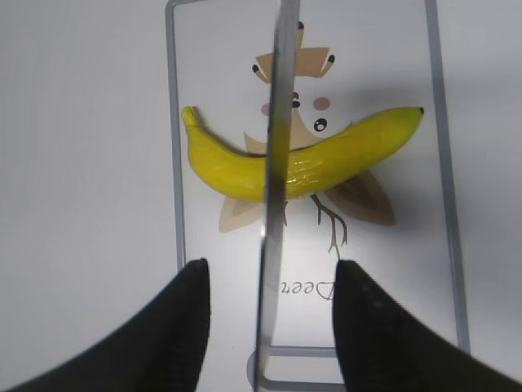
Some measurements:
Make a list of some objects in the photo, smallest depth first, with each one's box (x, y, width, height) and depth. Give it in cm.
- yellow banana: [182, 107, 241, 96]; 28.4 cm
- white cutting board: [175, 0, 281, 374]; 31.9 cm

